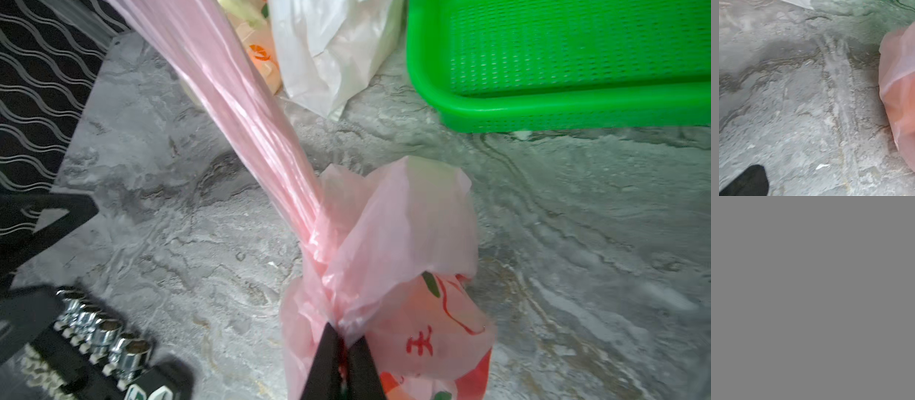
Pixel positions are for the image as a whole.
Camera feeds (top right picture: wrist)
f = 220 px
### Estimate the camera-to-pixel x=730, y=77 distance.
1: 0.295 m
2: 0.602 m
1

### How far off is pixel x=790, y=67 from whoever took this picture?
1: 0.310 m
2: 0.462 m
1

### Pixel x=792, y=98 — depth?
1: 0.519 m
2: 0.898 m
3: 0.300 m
3

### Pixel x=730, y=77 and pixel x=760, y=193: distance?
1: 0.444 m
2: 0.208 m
2

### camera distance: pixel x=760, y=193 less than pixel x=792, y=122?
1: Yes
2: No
1

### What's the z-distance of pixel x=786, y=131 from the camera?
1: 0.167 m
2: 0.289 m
2

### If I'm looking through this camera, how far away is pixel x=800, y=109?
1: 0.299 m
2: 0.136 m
1

